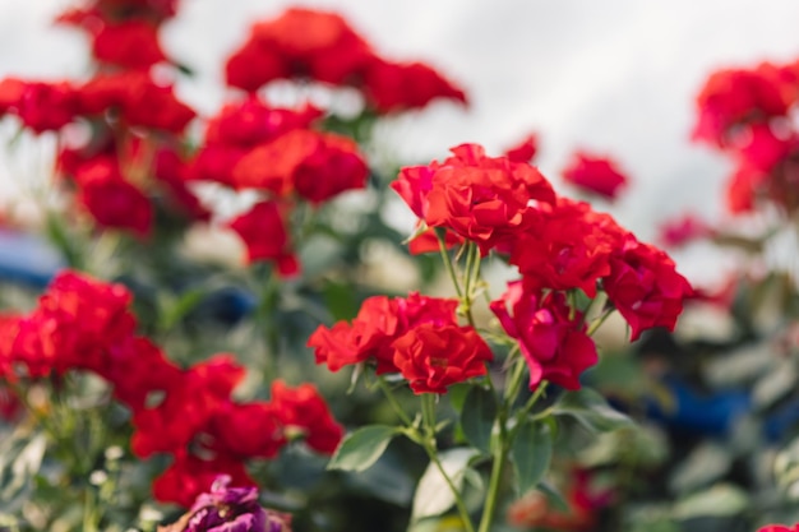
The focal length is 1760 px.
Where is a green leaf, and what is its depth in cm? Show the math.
Pixel: (591, 411)
Edges: (558, 401), (632, 424)
Size in the image = √((632 - 558)² + (424 - 401)²) = 77 px
True size ≈ 3.7 cm
Distance from the camera = focal length × true size / size in the image = 1760 × 3.7 / 77 = 84.6 cm
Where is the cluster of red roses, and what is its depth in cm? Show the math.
Pixel: (531, 301)
Edges: (313, 336), (661, 251)
Size in the image = √((661 - 313)² + (336 - 251)²) = 358 px
True size ≈ 15.7 cm
Distance from the camera = focal length × true size / size in the image = 1760 × 15.7 / 358 = 77.2 cm
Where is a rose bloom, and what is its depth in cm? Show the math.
Pixel: (475, 195)
Edges: (391, 185), (553, 202)
Size in the image = √((553 - 391)² + (202 - 185)²) = 163 px
True size ≈ 7.0 cm
Distance from the camera = focal length × true size / size in the image = 1760 × 7.0 / 163 = 75.6 cm
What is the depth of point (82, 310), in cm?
91.1
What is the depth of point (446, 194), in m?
0.755
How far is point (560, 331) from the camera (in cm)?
77.6
